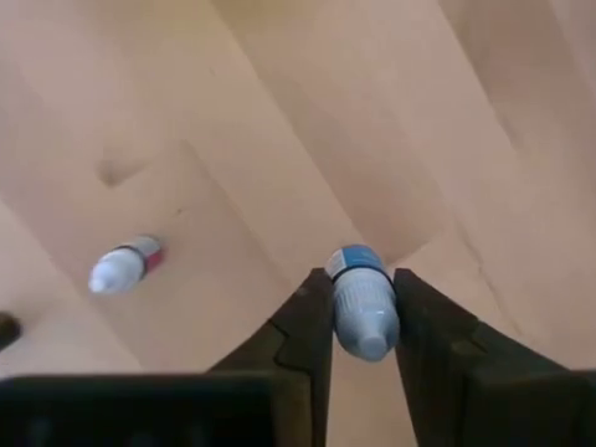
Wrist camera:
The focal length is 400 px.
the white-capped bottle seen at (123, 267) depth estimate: 6.7 inches
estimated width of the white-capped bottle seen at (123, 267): 0.7 inches
